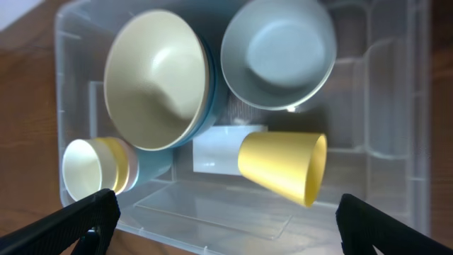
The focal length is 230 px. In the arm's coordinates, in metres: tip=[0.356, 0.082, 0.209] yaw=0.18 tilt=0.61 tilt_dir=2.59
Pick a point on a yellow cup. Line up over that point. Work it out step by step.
Yellow cup: at (282, 156)
Going straight down, the gripper lands at: (294, 158)
Offset right in the picture ≈ -0.012 m
Offset up in the picture ≈ 0.000 m
Picture right, in the arm's axes = (cos(yaw), sin(yaw)) = (cos(0.18), sin(0.18)) = (0.984, 0.179)
Picture up, in the arm's axes = (-sin(yaw), cos(yaw)) = (-0.179, 0.984)
Move = offset right × picture right + offset up × picture up = -0.012 × (0.984, 0.179) + 0.000 × (-0.179, 0.984) = (-0.012, -0.002) m
Goal = tip + move = (0.356, 0.082) + (-0.012, -0.002) = (0.344, 0.080) m
Distance to move = √((-0.012)² + (-0.002)²) = 0.012 m
Lined up before moving (within 0.02 m)? 0.012 < 0.02, so yes
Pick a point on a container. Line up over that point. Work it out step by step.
Container: at (209, 213)
Going straight down, the gripper lands at: (294, 158)
Offset right in the picture ≈ -0.145 m
Offset up in the picture ≈ -0.113 m
Picture right, in the arm's axes = (cos(yaw), sin(yaw)) = (cos(0.18), sin(0.18)) = (0.984, 0.179)
Picture up, in the arm's axes = (-sin(yaw), cos(yaw)) = (-0.179, 0.984)
Move = offset right × picture right + offset up × picture up = -0.145 × (0.984, 0.179) + (-0.113) × (-0.179, 0.984) = (-0.122, -0.137) m
Goal = tip + move = (0.356, 0.082) + (-0.122, -0.137) = (0.234, -0.055) m
Distance to move = √((-0.122)² + (-0.137)²) = 0.183 m
Lined up before moving (within 0.02 m)? 0.183 ≥ 0.02, so no
